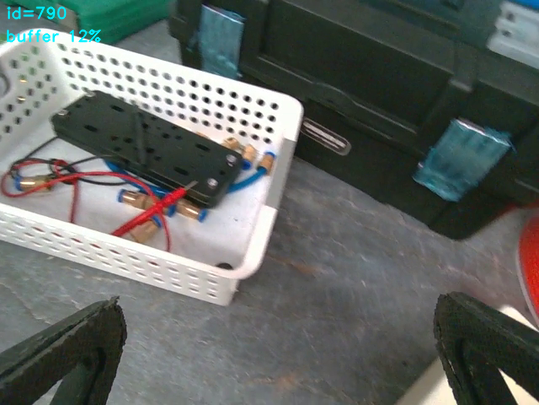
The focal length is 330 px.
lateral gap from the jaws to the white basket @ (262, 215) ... Left 0.5 cm.
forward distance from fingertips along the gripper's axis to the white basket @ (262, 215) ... 14.7 cm.
